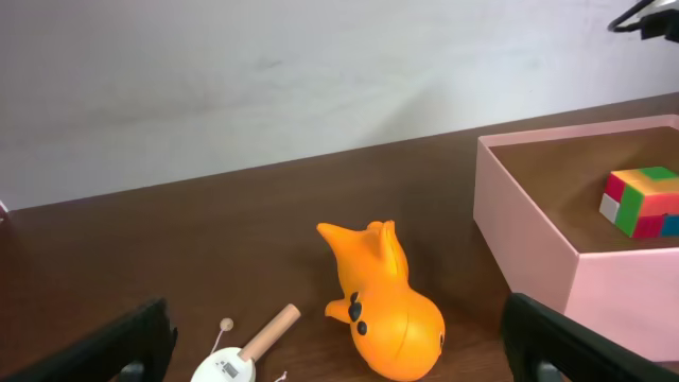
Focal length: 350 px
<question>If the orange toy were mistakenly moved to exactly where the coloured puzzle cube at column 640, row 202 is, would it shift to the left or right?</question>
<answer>right</answer>
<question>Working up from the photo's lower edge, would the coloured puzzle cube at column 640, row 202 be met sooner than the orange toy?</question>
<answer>no</answer>
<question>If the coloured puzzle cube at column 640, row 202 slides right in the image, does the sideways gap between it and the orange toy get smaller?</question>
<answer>no</answer>
